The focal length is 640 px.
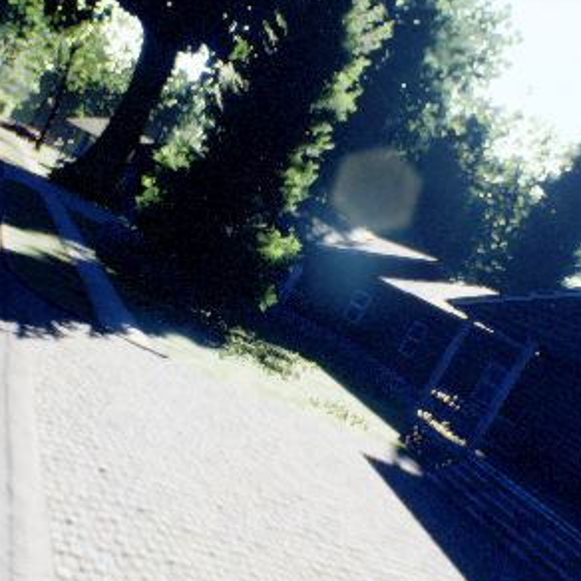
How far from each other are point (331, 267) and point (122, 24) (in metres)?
48.6

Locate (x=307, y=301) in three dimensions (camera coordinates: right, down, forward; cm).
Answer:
(77, 59, 3092)

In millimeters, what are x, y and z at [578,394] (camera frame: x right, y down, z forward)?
(9398, 3468, 21067)

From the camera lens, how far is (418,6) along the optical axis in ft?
151

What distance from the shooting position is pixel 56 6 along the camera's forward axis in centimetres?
4165

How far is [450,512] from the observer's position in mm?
14459

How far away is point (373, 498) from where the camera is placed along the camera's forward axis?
1231 centimetres

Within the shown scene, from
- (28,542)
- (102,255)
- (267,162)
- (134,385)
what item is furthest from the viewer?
(102,255)

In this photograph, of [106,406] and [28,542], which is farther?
[106,406]

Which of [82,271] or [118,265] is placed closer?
[82,271]

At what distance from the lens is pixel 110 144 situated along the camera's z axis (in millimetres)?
46379

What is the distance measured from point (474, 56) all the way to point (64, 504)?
41689 mm

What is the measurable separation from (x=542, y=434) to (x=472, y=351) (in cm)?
482

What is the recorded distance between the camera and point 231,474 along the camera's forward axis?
377 inches

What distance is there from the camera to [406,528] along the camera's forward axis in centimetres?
1163

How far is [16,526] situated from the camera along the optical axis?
5556 mm

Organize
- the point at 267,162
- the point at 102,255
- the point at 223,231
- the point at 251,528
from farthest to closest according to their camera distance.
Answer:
the point at 102,255, the point at 223,231, the point at 267,162, the point at 251,528

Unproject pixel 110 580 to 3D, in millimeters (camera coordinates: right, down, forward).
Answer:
(-1615, 2592, 5518)

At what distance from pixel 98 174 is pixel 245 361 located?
105 ft

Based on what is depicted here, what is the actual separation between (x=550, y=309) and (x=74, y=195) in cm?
3370

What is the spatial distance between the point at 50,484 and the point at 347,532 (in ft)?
16.6

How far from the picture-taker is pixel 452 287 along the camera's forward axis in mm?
31757

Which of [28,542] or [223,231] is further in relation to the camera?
[223,231]
